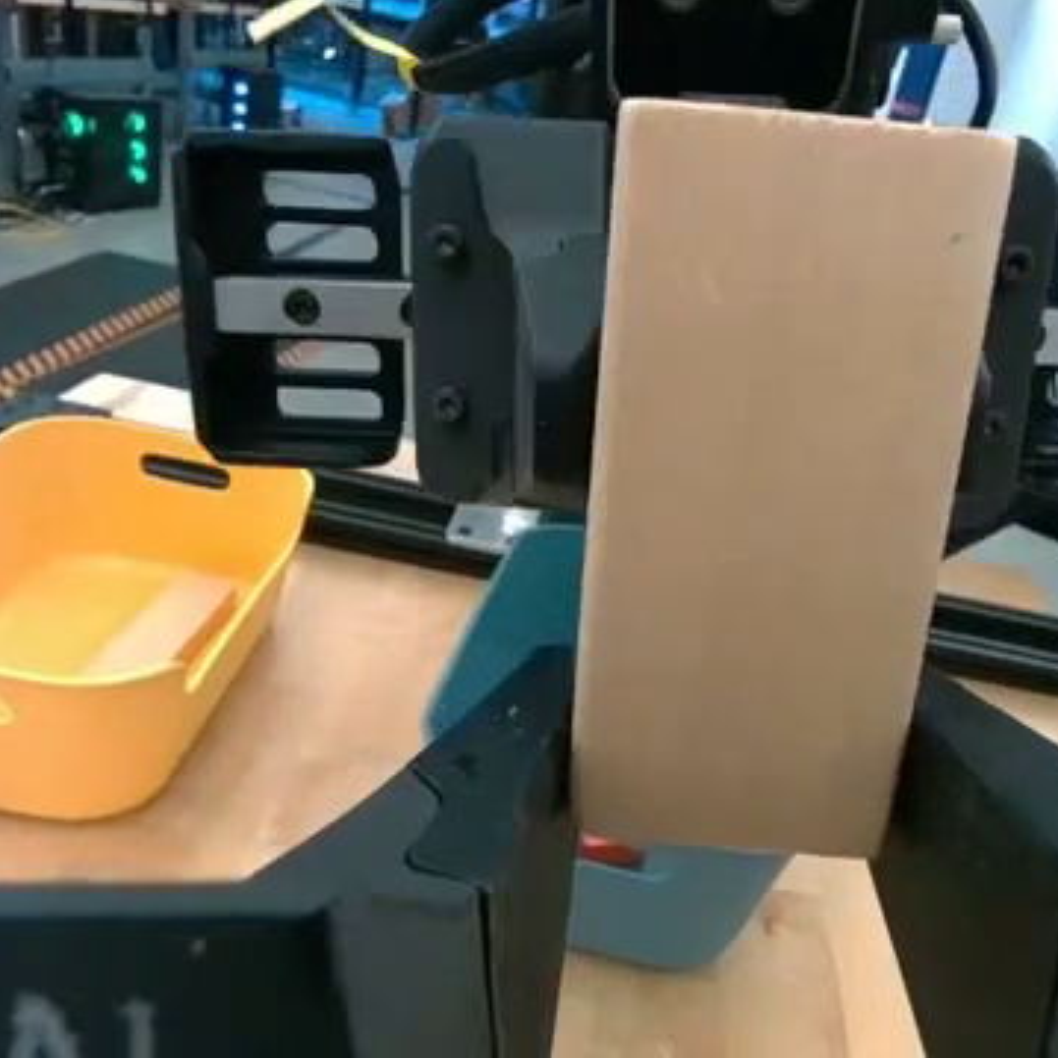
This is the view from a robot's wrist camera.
**If I drag the pale wood block at column 172, row 629 straight away from the pale wooden block at column 806, row 222, which way does it move in the image, left or right?**
left

**Would nudging the pale wooden block at column 806, row 222 leftward in the camera's view give it more room from the pale wood block at column 172, row 629?**
no

**For a time-of-flight sensor at the lens, would the pale wooden block at column 806, row 222 or the pale wood block at column 172, row 629 return its echo earlier? Answer the pale wooden block at column 806, row 222 or the pale wood block at column 172, row 629.**
the pale wooden block

**Which of the pale wood block at column 172, row 629 or the pale wooden block at column 806, row 222 sits with a smaller gap to the image's lower border?**
the pale wood block

